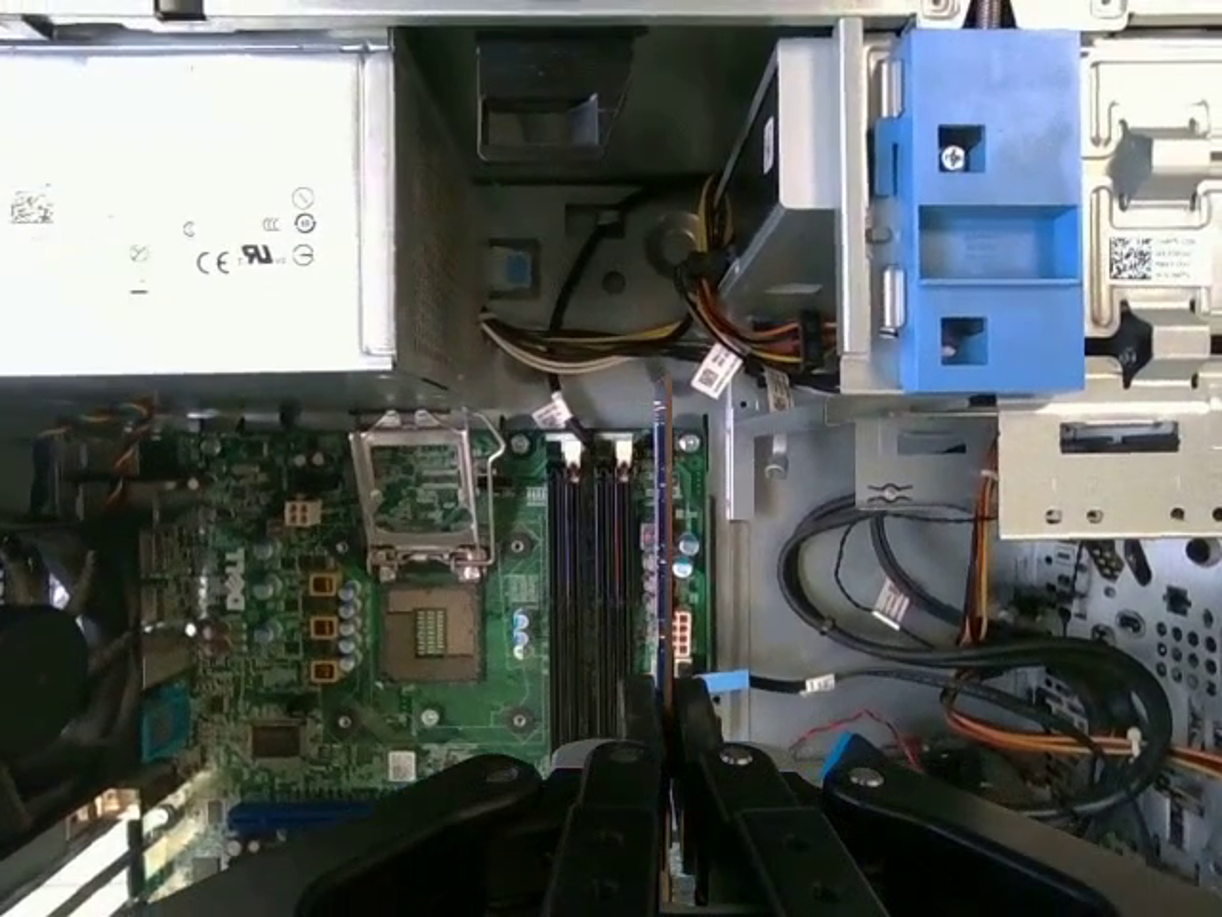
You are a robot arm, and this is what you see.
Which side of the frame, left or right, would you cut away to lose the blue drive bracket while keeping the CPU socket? right
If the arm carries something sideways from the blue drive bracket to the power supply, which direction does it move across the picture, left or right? left
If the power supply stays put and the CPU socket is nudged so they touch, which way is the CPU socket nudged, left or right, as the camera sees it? left
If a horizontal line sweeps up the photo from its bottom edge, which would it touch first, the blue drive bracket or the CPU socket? the CPU socket
